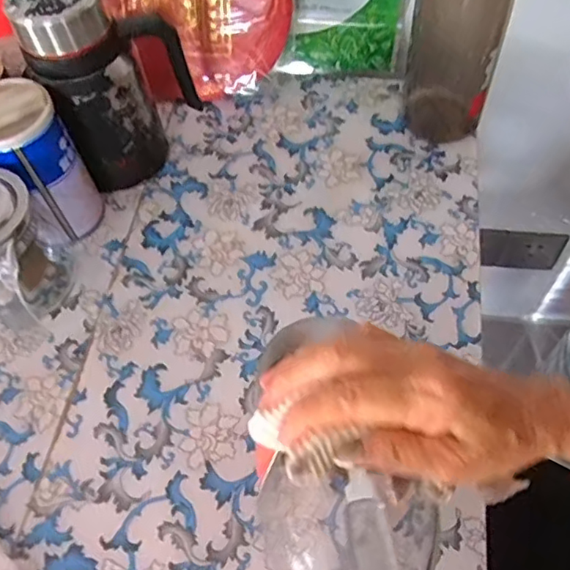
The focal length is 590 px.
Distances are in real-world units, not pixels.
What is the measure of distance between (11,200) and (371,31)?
0.372m

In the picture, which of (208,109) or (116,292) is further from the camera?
(208,109)

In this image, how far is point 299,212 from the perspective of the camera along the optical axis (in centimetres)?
50.9

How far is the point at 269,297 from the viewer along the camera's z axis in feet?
1.535

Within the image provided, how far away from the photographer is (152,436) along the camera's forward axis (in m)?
0.417

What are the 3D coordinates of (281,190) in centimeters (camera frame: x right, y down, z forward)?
(-0.3, -8.4, 52.3)

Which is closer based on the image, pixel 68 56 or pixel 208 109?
pixel 68 56

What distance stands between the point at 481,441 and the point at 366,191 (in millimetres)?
294

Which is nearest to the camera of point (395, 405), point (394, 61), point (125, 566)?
point (395, 405)

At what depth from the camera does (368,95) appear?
0.577m

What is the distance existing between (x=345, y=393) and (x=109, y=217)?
32.9cm

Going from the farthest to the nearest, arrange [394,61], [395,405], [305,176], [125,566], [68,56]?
[394,61] → [305,176] → [68,56] → [125,566] → [395,405]

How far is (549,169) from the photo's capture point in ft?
2.314

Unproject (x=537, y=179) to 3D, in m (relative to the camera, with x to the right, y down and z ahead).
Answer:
(0.315, -0.131, 0.726)

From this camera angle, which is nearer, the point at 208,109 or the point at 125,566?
the point at 125,566

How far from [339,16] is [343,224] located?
22.1 centimetres

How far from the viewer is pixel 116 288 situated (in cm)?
48.2

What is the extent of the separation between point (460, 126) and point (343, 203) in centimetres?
14.0

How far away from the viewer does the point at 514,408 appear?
10.84 inches

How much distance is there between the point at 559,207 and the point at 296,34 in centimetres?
42.3

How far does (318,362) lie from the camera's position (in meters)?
0.283

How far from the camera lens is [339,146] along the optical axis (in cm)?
54.8

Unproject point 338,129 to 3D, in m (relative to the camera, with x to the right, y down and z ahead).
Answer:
(0.051, -0.148, 0.558)
